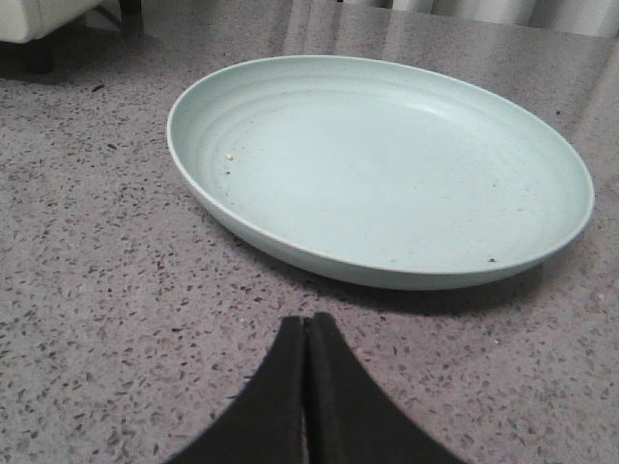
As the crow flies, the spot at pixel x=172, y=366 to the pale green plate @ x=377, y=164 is 15.4 centimeters.
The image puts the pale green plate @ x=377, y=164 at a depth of 25.9 centimeters.
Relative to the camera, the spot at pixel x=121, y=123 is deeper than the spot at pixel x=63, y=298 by 10.1 centimeters.
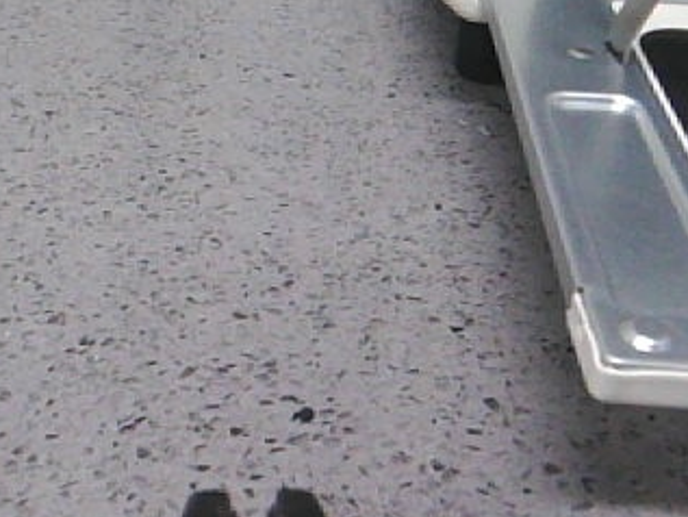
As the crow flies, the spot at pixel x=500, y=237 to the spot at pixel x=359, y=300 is 4.5 centimeters.
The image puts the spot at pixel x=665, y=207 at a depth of 20.1 centimeters.
